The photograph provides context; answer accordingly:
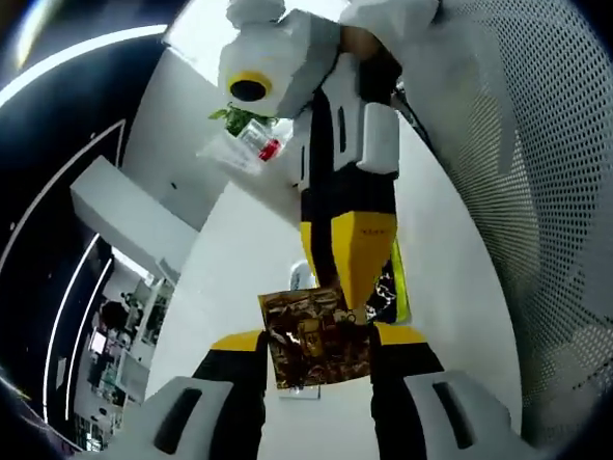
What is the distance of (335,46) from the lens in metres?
0.088

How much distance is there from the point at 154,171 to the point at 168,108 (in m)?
1.204

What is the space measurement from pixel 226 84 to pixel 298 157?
0.254ft

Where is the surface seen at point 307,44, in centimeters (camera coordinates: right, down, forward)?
(0.0, -9.1, 8.0)

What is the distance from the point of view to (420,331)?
139 millimetres

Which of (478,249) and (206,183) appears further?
(206,183)

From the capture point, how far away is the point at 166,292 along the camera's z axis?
2.541 meters

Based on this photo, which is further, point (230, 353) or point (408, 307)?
point (408, 307)

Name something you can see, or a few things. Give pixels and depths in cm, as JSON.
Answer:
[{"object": "green pouch", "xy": [397, 293], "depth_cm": 17.1}]

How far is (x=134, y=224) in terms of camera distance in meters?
2.320

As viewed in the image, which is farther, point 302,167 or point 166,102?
point 166,102

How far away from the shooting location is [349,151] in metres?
0.090

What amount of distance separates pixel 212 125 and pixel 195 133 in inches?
11.86

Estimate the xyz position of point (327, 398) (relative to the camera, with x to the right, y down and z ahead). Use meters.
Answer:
(0.018, 0.153, 0.156)

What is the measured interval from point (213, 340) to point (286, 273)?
0.752ft

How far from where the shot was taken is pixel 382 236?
91 mm

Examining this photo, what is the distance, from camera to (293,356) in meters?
0.114

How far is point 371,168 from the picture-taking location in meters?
0.085
